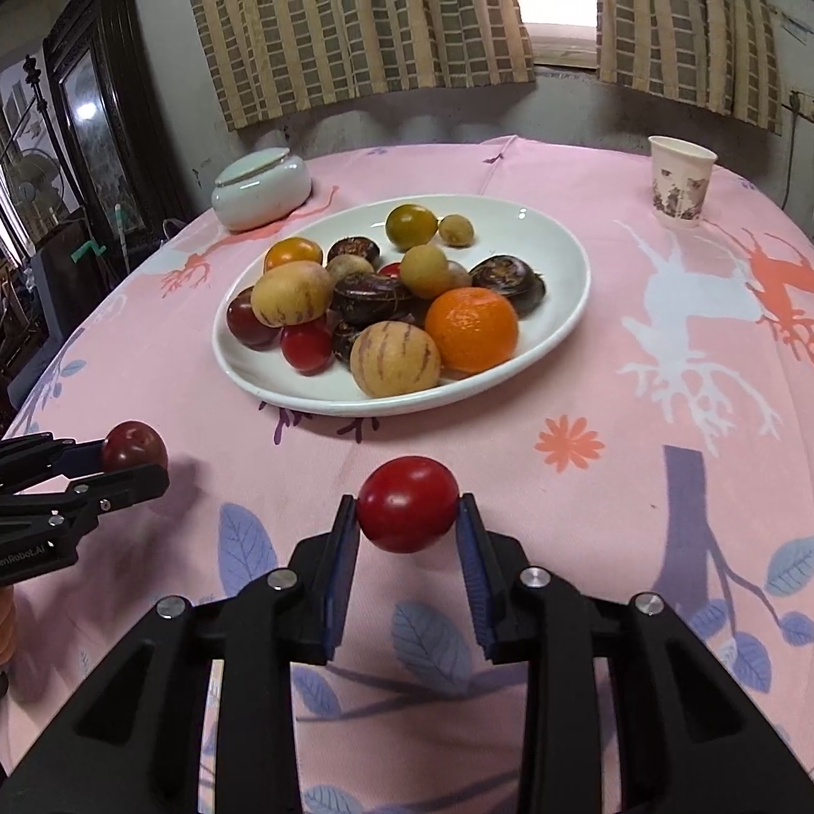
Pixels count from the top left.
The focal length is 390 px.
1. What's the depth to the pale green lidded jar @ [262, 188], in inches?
15.4 in
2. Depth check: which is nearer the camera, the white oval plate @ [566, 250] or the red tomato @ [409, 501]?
The red tomato
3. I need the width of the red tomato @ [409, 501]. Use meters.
0.030 m
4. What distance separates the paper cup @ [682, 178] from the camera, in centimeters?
24.1 cm
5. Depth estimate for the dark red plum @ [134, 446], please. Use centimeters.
15.4 cm
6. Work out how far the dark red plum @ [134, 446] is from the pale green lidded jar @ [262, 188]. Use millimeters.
376 mm
